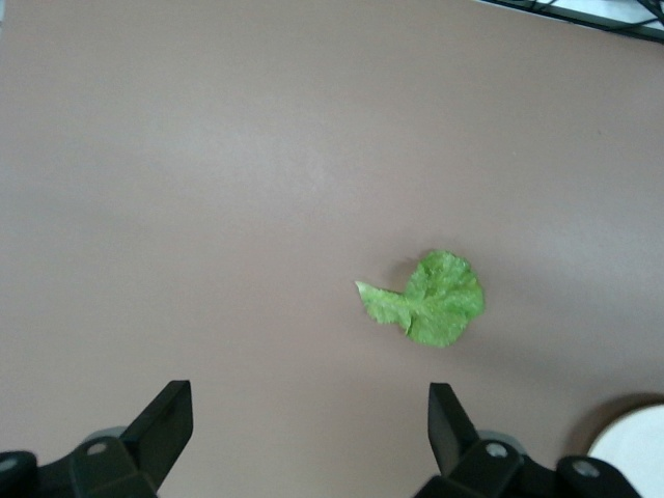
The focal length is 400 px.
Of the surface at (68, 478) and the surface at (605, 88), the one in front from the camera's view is the surface at (68, 478).
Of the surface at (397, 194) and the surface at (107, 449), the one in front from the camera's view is the surface at (107, 449).
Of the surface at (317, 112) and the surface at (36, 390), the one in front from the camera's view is the surface at (317, 112).
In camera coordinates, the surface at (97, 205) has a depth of 59.2 centimetres.
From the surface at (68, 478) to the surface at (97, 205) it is 58.5 centimetres.
